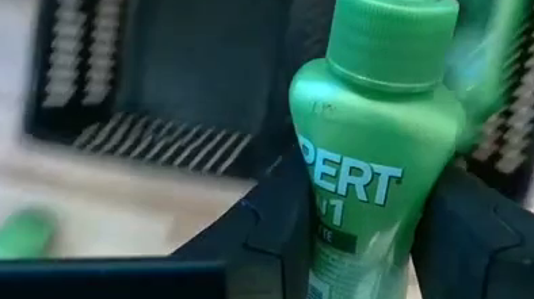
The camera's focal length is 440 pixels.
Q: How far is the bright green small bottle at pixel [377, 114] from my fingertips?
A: About 38 mm straight-line.
